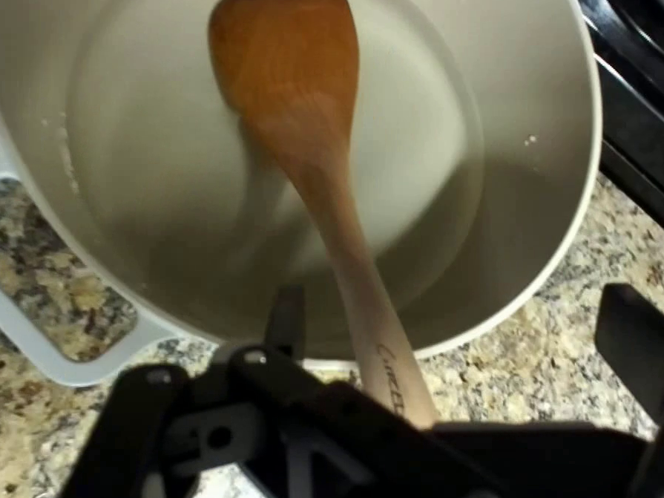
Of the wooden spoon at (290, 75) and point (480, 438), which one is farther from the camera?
The wooden spoon at (290, 75).

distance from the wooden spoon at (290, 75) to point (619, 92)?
About 20.2 cm.

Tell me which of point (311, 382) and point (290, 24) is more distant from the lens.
Point (290, 24).

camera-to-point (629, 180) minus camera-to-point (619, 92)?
About 5.2 cm.

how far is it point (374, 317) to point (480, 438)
About 9.7 cm.

